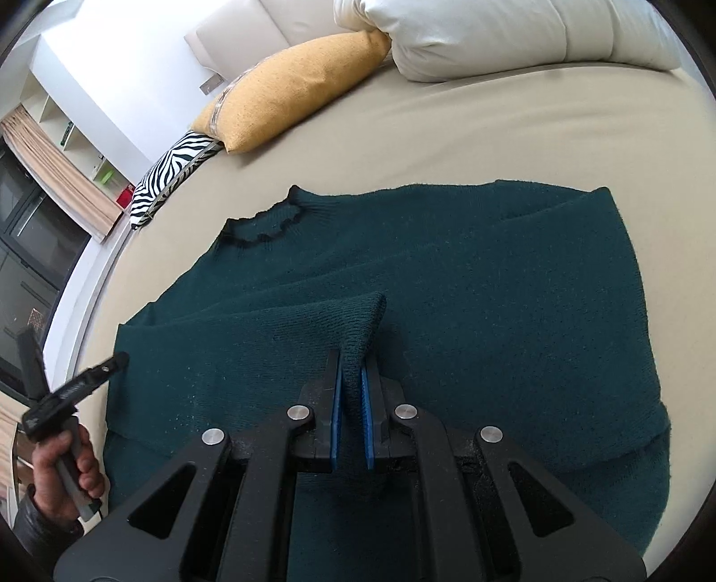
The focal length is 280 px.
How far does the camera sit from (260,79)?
30.9 centimetres

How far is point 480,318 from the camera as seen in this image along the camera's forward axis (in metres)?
0.122

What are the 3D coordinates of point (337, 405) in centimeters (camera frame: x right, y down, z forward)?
(-0.5, 3.9, 8.8)

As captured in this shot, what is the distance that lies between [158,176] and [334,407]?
0.707m

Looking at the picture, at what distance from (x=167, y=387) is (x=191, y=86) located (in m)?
2.092

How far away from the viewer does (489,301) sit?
12.5 centimetres

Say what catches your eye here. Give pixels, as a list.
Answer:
- collar (264, 228)
- ribbed cuff (362, 323)
- yellow cushion (291, 85)
- green sweater (447, 286)

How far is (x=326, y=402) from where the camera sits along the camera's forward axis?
0.088 meters

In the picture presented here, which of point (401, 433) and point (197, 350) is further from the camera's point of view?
point (197, 350)

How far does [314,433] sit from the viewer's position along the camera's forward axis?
78 millimetres

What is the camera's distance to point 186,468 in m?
0.054

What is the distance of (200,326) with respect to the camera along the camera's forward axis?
0.194 meters

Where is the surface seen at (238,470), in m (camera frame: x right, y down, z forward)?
(-0.034, 0.053, 0.064)

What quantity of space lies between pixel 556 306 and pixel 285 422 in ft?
0.419

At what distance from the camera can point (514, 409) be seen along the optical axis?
9.6cm

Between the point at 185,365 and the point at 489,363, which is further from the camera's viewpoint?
the point at 185,365

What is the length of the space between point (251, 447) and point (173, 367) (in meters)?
0.173

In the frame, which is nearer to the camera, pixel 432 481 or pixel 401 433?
pixel 432 481
